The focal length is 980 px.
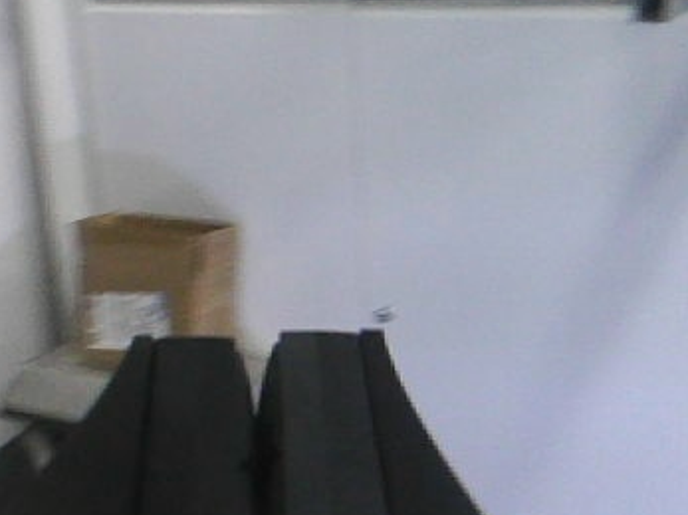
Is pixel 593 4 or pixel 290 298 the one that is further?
pixel 290 298

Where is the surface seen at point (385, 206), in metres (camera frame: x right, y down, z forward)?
(0.053, -0.065, 1.256)

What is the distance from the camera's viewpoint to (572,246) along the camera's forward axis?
45.68 inches

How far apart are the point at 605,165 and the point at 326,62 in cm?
35.8

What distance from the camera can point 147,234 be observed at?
4.372 ft

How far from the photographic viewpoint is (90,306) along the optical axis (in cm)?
137.3

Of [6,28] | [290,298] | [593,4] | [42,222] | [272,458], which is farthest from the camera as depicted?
[42,222]

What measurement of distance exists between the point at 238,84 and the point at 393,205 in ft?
0.877

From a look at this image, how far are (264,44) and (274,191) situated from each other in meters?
0.202

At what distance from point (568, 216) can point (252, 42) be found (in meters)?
0.456

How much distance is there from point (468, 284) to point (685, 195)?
0.280 metres

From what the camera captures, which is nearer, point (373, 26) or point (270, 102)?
point (373, 26)

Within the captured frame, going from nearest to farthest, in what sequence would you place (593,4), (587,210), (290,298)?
1. (593,4)
2. (587,210)
3. (290,298)

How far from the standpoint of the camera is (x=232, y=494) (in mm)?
88

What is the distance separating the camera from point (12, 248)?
1.574 metres

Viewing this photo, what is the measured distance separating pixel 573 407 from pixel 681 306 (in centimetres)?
19.0

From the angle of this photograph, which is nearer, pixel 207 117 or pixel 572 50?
pixel 572 50

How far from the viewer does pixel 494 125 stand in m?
1.148

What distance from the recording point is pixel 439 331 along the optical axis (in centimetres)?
128.7

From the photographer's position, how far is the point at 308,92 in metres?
1.250

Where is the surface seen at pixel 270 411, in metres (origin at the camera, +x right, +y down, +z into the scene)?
(-0.007, 0.015, 0.101)

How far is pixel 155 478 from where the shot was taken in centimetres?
8.9

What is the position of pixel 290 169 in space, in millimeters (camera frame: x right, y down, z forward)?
(-71, -118, 1305)
